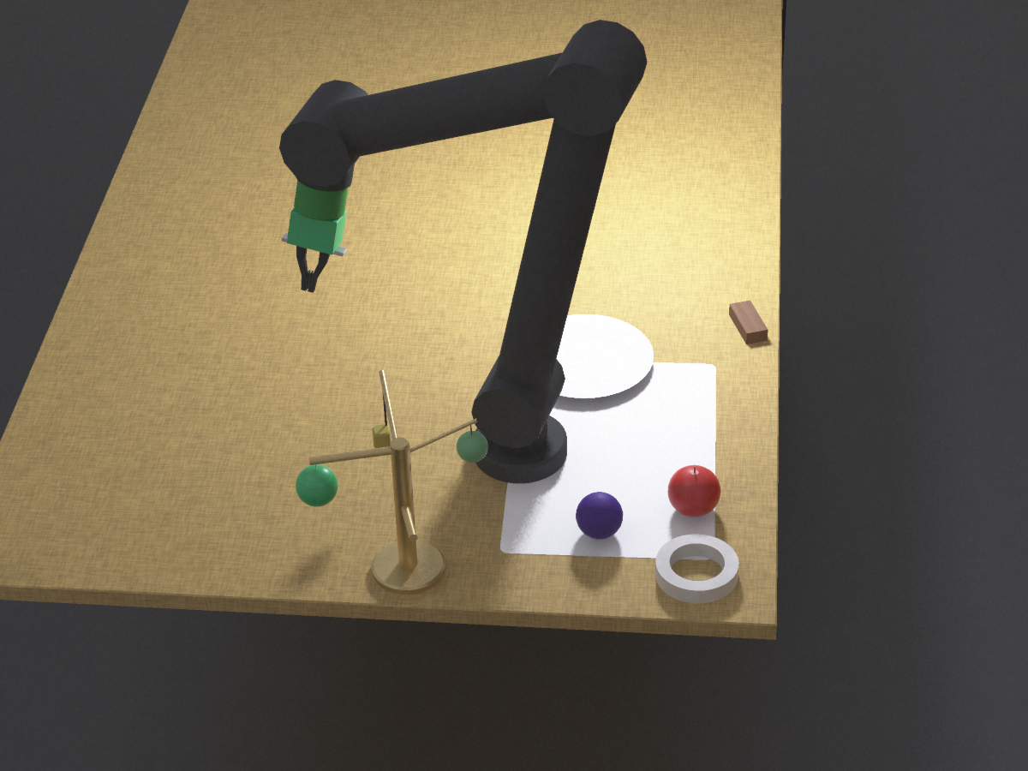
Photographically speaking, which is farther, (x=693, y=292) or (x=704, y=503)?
(x=693, y=292)

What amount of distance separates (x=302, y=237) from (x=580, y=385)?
1.686 ft

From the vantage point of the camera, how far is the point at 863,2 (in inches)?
238.75

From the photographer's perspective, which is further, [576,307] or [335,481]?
[576,307]

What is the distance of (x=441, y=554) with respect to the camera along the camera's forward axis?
315.9 cm

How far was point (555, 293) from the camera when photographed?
309.5 centimetres

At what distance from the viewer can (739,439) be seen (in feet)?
11.03

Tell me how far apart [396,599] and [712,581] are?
43.3 cm

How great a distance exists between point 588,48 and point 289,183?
3.862 feet

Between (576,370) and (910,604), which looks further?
(910,604)

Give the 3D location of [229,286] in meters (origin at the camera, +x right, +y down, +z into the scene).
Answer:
(-0.464, -0.161, 3.697)

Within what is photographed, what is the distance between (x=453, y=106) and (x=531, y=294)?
0.29 metres

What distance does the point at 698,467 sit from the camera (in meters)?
3.21

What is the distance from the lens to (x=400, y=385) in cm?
348.3

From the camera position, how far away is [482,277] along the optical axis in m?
3.70

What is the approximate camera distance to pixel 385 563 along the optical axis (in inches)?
123.91

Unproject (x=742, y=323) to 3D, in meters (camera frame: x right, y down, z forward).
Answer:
(0.358, -0.097, 3.550)

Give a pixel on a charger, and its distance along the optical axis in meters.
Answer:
(381,436), 3.197 meters
